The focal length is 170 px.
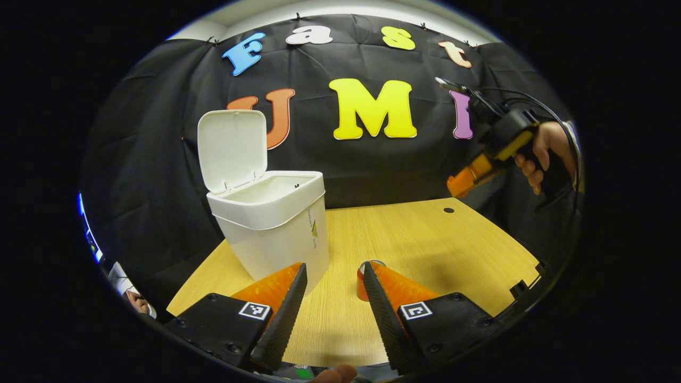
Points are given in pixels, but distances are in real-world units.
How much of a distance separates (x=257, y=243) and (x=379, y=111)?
2.050 ft

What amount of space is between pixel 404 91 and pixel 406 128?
0.188m

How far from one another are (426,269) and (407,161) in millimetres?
473

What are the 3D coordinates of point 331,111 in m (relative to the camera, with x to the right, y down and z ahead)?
(-0.030, -0.359, 0.570)

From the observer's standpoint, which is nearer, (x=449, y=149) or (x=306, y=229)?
(x=306, y=229)

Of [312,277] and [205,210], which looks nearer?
[312,277]

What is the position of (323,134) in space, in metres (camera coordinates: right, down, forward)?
(-0.059, -0.264, 0.602)

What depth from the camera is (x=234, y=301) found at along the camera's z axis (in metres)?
0.062

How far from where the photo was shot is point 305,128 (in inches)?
23.44

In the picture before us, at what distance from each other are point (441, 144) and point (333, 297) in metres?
0.744

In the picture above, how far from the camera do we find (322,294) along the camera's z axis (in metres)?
0.323

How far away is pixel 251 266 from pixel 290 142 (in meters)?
0.514

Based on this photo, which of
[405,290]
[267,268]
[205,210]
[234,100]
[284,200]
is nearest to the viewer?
[405,290]

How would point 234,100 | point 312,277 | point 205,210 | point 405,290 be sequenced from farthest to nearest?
point 205,210
point 234,100
point 312,277
point 405,290

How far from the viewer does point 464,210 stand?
62.0 centimetres

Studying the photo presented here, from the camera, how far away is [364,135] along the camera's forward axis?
60.1cm

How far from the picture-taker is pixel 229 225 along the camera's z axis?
0.813 ft

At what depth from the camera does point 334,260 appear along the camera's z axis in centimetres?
44.1

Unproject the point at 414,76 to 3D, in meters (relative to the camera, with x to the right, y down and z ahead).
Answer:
(0.329, -0.590, 0.512)

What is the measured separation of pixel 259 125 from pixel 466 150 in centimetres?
84.2

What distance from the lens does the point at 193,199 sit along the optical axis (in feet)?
2.014

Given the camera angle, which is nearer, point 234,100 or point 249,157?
point 249,157

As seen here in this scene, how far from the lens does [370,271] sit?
0.404ft
